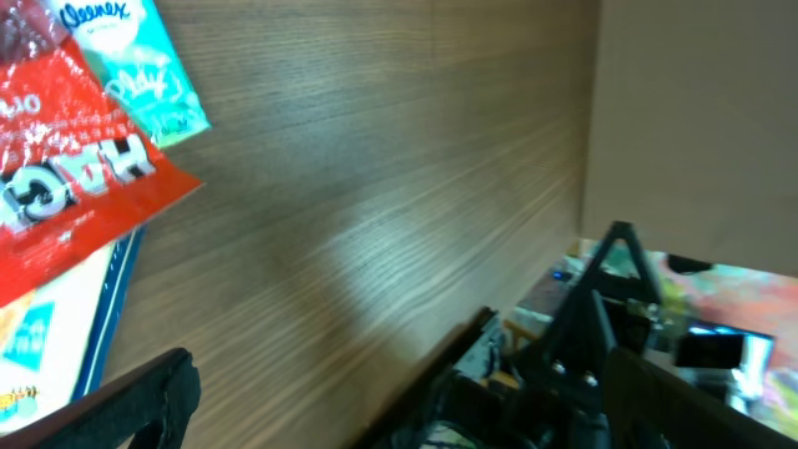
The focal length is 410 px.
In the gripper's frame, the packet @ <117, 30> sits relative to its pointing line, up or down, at 7.2 cm up.
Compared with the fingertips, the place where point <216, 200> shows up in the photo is higher.
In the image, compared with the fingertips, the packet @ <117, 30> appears higher.
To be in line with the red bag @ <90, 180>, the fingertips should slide 12.6 cm to the left.
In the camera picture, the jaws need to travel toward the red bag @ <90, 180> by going up.
